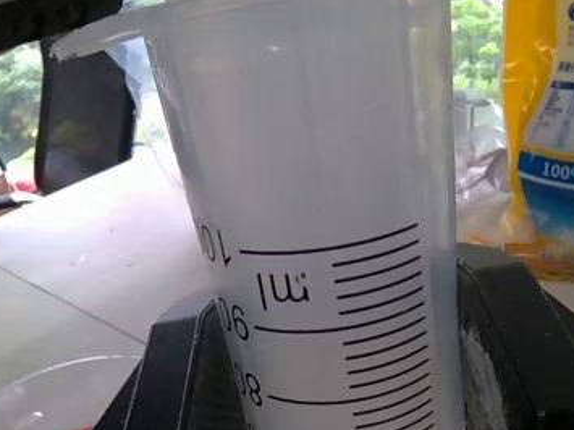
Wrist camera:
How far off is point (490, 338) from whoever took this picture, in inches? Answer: Approximately 2.8 in.
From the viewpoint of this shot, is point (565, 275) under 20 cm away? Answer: no
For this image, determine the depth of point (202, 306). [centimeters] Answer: It's about 8.8 cm away.
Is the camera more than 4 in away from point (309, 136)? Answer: no
